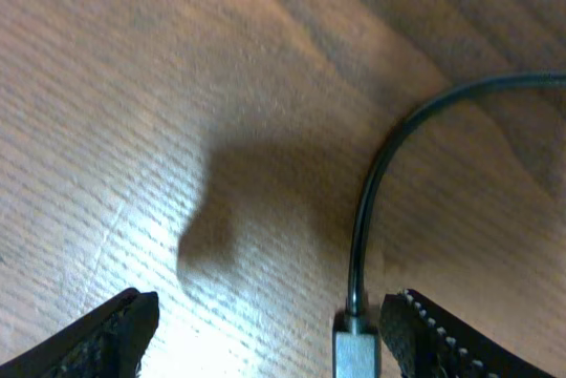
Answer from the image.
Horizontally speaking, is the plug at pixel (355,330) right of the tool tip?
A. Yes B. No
A
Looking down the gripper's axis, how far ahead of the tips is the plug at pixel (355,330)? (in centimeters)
1.1 centimeters.
